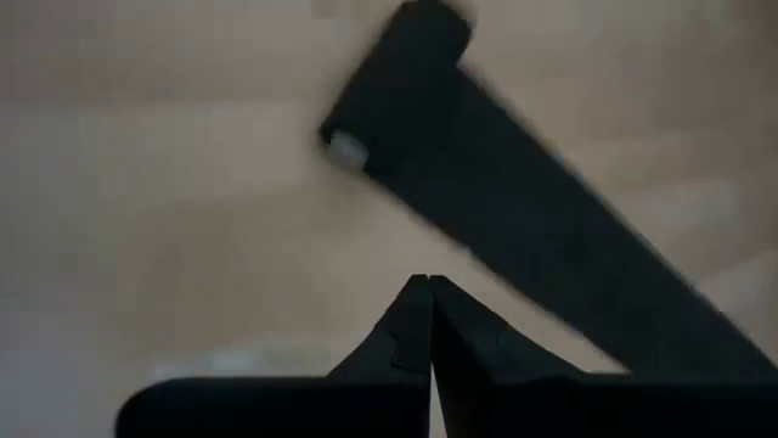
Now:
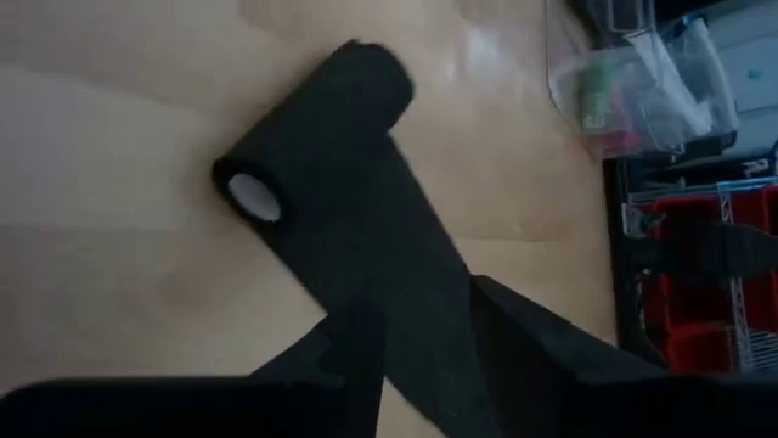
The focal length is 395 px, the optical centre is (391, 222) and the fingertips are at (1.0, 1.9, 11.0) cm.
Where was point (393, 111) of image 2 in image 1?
[455, 47]
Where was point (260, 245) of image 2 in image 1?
[369, 183]
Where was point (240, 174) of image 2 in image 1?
[335, 134]
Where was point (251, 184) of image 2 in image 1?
[346, 139]
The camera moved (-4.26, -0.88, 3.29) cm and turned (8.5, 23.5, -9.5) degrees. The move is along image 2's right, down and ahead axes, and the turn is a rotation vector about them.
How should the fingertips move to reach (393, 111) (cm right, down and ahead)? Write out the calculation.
In image 1: (455, 47)
Lens distortion: small
Corrected for the turn = (455, 47) rotated by (-8.5, -23.5, 9.5) degrees = (314, 112)
Disparity in x = 314 - 393 = -79 px
Pixels from centre = 314 - 391 = -77 px
Depth = (focal length × move right - pixels from centre × move ahead) / disparity = (395 × (-4.26) - (-77) × 3.29) / (-79) = (-1682.7 - (-253.33)) / (-79) = -1429.37 / (-79) = 18.1 cm
Right of the camera = (x - centre x) × depth / focal length = (393 - 391) × 18.1 / 395 = 0.1 cm
Down from the camera = (y - centre y) × depth / focal length = (111 - 222) × 18.1 / 395 = -5.1 cm
Offset = (right, down, depth) - fingertips = (0.1, -5.1, 18.1) - (1.0, 1.9, 11.0) = (-0.9, -7.0, 7.1) cm
Between the fingers? no
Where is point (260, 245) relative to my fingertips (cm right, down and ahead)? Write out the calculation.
In image 1: (369, 183)
Lens distortion: small
Corrected for the turn = (369, 183) rotated by (-8.5, -23.5, 9.5) degrees = (196, 223)
Disparity in x = 196 - 260 = -64 px
Pixels from centre = 196 - 391 = -195 px
Depth = (focal length × move right - pixels from centre × move ahead) / disparity = (395 × (-4.26) - (-195) × 3.29) / (-64) = (-1682.7 - (-641.55)) / (-64) = -1041.15 / (-64) = 16.3 cm
Right of the camera = (x - centre x) × depth / focal length = (260 - 391) × 16.3 / 395 = -5.4 cm
Down from the camera = (y - centre y) × depth / focal length = (245 - 222) × 16.3 / 395 = 0.9 cm
Offset = (right, down, depth) - fingertips = (-5.4, 0.9, 16.3) - (1.0, 1.9, 11.0) = (-6.4, -1.0, 5.3) cm
Between the fingers? no
